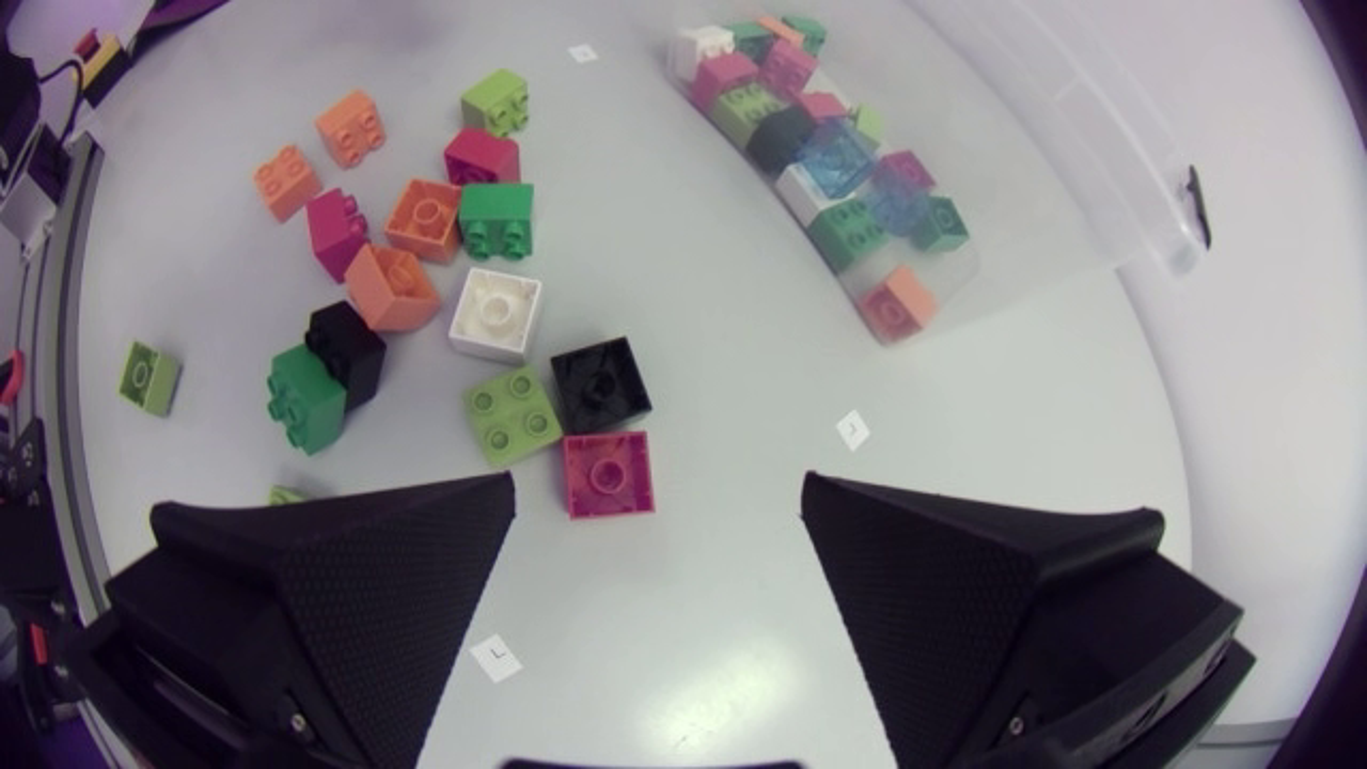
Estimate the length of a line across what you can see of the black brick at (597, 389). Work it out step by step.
Real size ≈ 3.4 cm
Opposite edges: (585, 346), (609, 428)
Size in the image = sqrt((609 - 585)^2 + (428 - 346)^2) = 85 px
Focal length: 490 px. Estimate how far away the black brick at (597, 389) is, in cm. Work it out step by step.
Distance = focal length * real size / size in the image = 490 * 3.4 / 85 = 19.6 cm
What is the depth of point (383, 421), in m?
0.183
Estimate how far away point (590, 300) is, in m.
0.219
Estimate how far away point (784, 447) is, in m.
0.217
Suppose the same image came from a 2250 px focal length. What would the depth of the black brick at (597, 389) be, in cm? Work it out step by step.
Distance = focal length * real size / size in the image = 2250 * 3.4 / 85 = 90.0 cm
